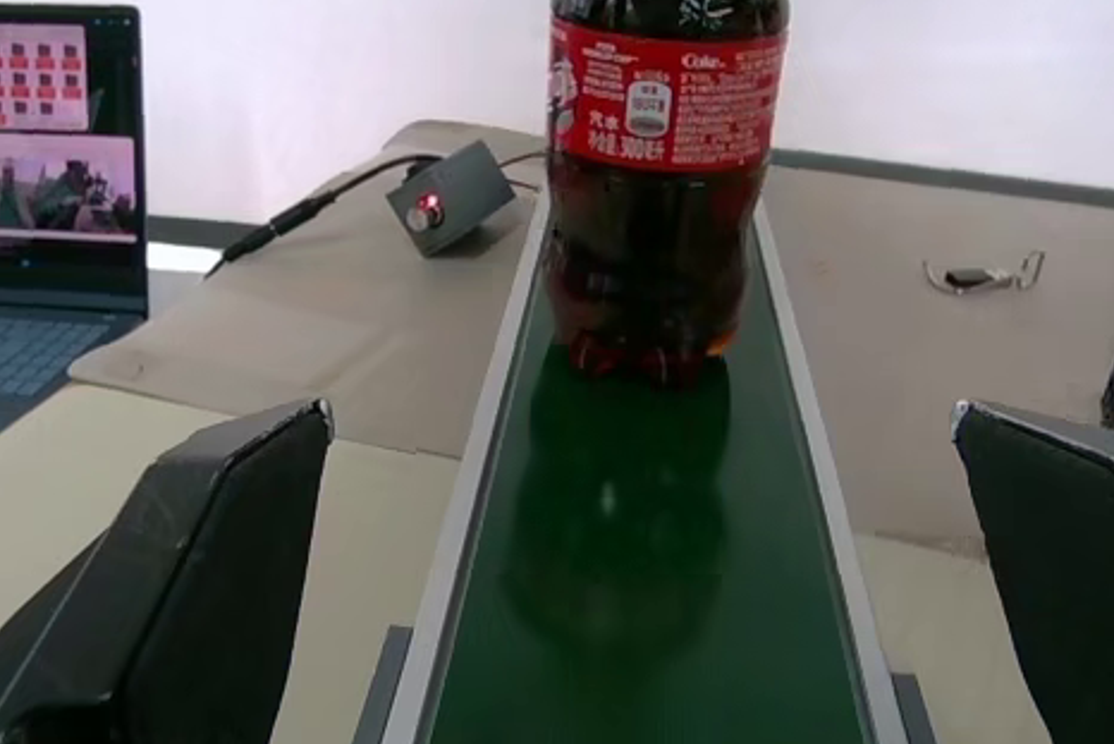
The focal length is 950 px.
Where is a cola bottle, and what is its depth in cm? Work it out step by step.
Pixel: (672, 13)
Endpoints: (551, 90), (776, 99)
Size in pixels = sqrt((776 - 551)**2 + (99 - 90)**2) = 225 px
Physical size ~ 6.1 cm
Depth = focal length * physical size / size in pixels = 950 * 6.1 / 225 = 25.8 cm
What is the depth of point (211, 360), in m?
0.433
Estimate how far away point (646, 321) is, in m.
0.270
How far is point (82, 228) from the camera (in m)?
0.758
